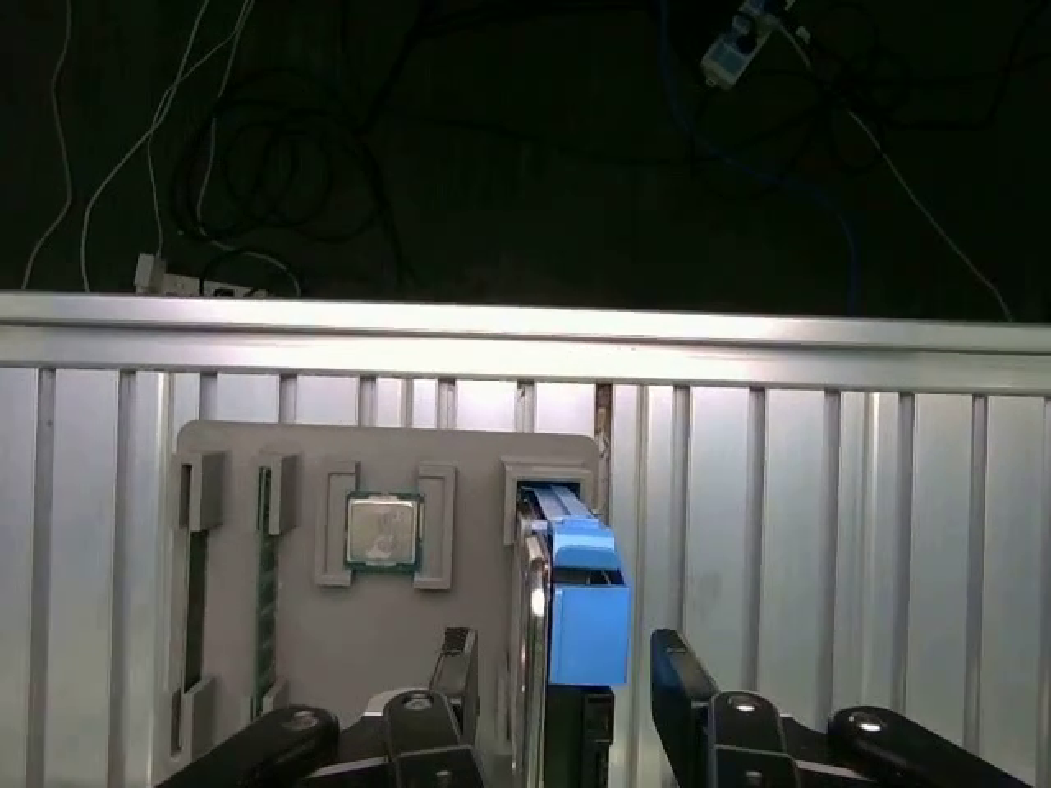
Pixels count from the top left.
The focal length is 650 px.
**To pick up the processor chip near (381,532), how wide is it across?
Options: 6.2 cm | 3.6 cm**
3.6 cm

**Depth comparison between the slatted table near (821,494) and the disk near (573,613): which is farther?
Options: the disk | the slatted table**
the slatted table

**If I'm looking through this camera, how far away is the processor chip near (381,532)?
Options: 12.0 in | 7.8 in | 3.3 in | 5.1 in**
12.0 in

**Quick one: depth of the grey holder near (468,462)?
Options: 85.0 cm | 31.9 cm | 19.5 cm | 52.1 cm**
31.9 cm

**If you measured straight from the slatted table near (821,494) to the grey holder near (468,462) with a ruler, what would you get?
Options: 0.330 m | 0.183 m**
0.183 m

